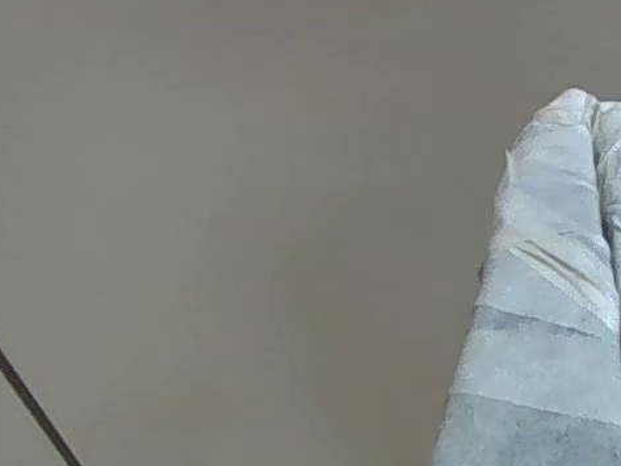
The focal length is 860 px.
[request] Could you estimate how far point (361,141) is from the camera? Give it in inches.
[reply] 12.9 inches
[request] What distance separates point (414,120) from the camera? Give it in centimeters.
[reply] 32.4 centimeters
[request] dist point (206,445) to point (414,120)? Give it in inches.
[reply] 8.0 inches
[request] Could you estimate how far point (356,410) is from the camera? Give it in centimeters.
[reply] 45.0 centimeters
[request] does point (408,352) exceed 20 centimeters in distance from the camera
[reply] yes
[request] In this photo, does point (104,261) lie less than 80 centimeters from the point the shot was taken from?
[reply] yes
